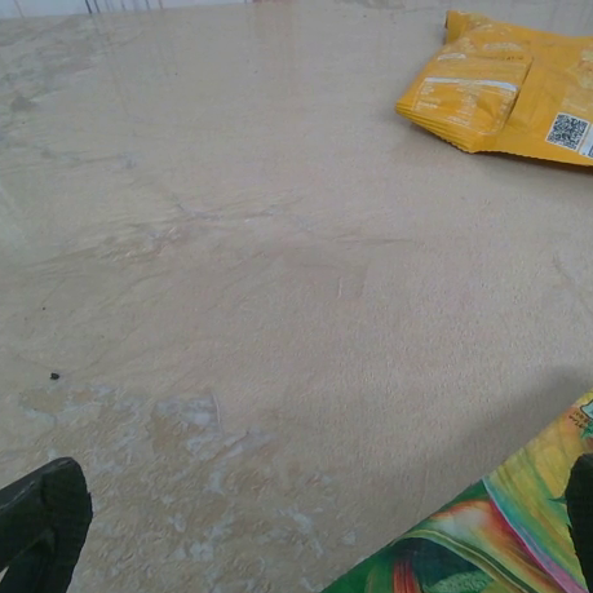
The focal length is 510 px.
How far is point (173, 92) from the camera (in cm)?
31.0
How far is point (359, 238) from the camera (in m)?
0.23
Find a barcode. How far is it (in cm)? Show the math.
Location: (566, 132)
Edges: (551, 125), (581, 137)
Size in pixels = √((581 - 551)² + (137 - 125)²) = 32 px
Physical size ≈ 1.5 cm
Depth = focal length · physical size / size in pixels = 510 · 1.5 / 32 = 23.9 cm
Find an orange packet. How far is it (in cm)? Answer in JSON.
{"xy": [507, 87], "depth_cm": 25.5}
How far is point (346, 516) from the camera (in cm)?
15.3
